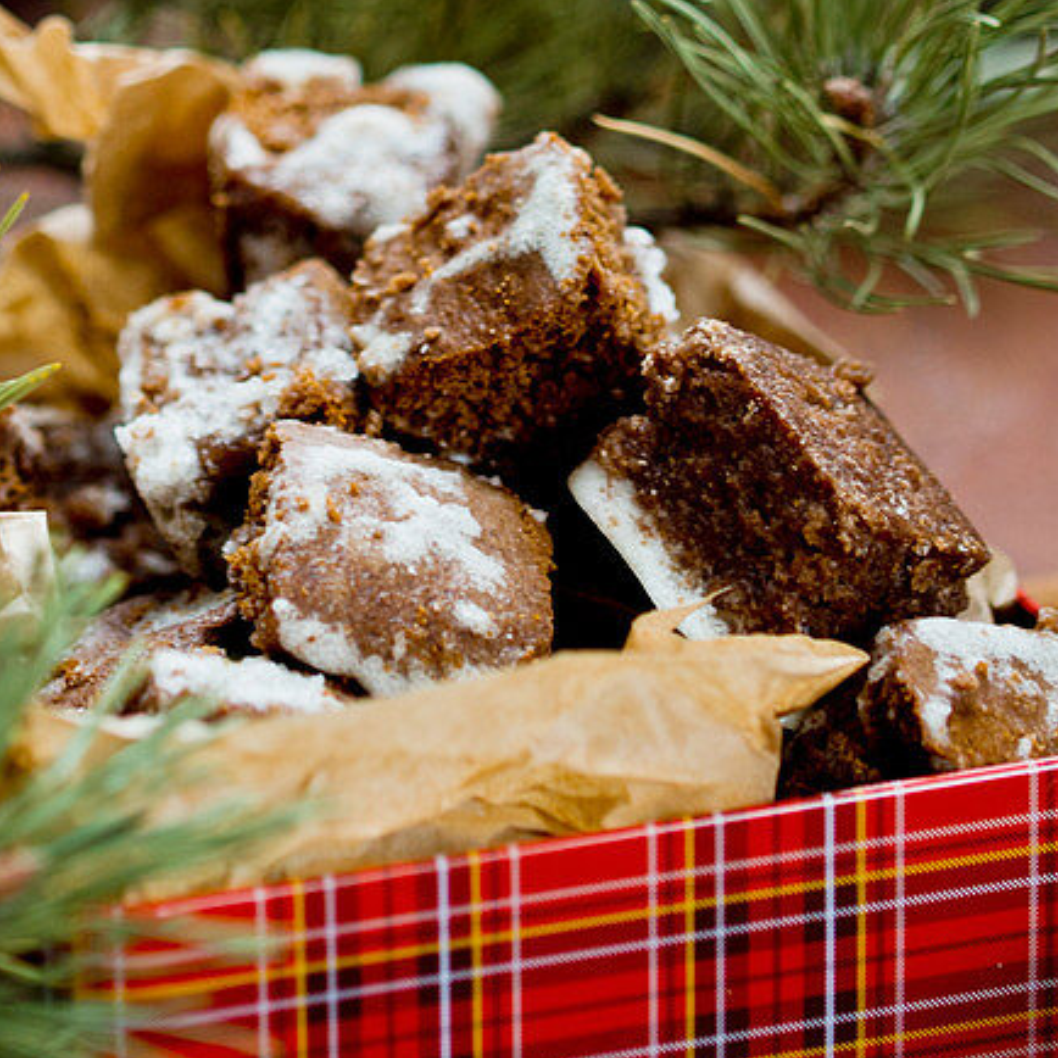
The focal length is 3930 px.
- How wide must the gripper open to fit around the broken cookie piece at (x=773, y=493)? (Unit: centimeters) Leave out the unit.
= 4.2
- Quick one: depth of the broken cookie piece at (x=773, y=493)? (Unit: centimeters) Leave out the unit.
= 56.9
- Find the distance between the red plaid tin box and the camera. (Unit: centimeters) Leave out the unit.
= 54.8
